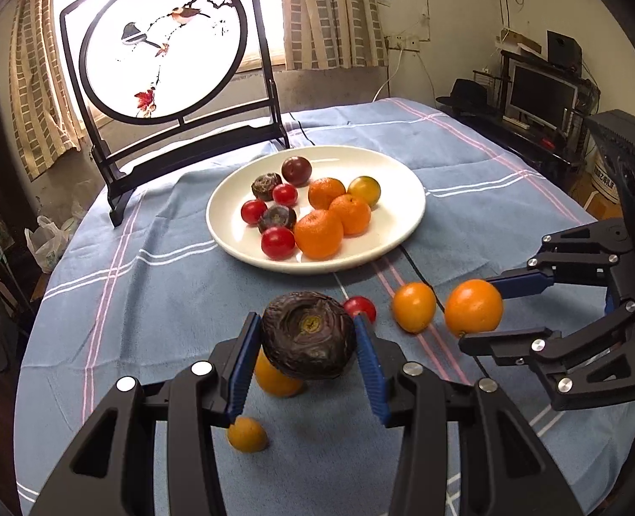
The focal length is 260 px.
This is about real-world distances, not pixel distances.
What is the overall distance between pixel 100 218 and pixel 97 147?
5.50 inches

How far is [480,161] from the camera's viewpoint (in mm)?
387

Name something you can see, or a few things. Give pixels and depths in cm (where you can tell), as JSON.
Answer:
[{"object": "white plate", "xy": [398, 231]}, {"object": "black stand", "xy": [162, 53], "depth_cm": 26.8}, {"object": "monitor", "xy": [542, 91]}, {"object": "dark wrinkled passion fruit", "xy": [308, 335], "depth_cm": 11.0}]

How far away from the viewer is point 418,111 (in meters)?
0.584

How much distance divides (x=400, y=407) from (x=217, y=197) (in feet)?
1.004

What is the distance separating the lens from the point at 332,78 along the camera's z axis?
968 mm

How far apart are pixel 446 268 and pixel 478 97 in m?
1.223

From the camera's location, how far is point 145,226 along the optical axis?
1.088 feet

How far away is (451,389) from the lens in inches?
2.81

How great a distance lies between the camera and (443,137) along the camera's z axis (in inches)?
18.04

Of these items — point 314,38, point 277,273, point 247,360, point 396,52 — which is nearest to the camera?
point 247,360

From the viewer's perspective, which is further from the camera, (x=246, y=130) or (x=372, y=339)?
(x=246, y=130)

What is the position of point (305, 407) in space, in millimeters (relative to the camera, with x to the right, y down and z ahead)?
(-8, 104, 161)

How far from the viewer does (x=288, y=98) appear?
100.1 cm

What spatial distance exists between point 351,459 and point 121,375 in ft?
0.666

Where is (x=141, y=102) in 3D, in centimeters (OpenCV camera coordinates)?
(-29.5, -26.4, 30.6)

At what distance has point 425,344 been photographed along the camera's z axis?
0.186 m

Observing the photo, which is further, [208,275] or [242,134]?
[242,134]
